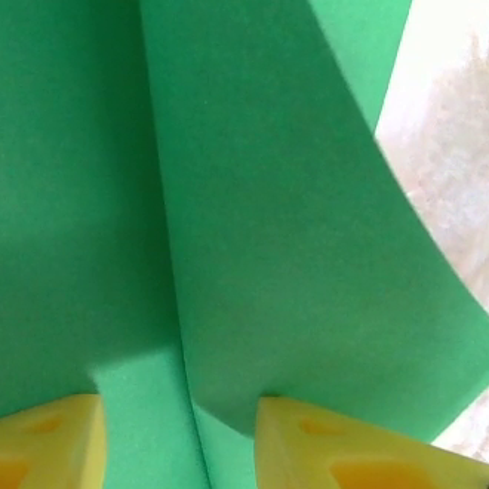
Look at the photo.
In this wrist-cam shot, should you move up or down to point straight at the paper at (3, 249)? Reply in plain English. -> It has to go up to point at the paper at (3, 249).
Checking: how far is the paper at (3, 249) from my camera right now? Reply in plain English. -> That's 3 inches.
